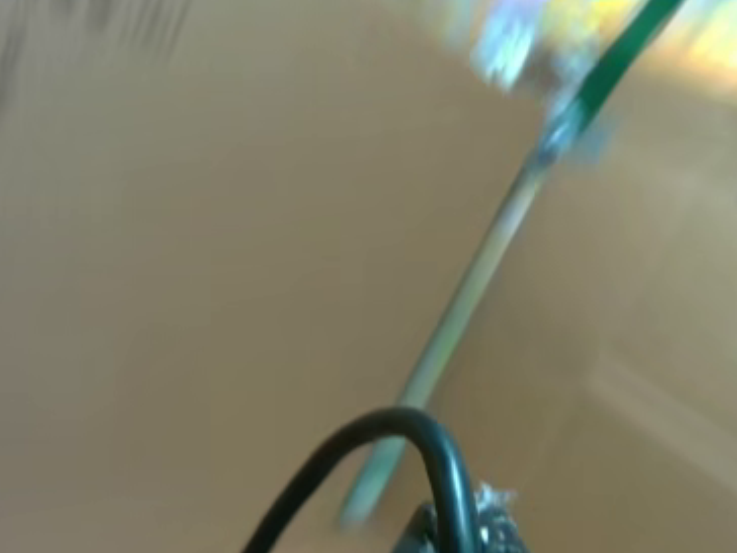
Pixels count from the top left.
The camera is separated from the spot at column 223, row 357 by 0.752 m.
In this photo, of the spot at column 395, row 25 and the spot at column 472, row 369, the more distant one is the spot at column 472, row 369.
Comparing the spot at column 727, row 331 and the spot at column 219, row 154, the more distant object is the spot at column 727, row 331.
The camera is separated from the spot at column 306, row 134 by 0.670 m.
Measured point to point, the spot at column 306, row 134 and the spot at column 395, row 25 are 0.142 m apart.
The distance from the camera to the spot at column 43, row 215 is 0.559 m.
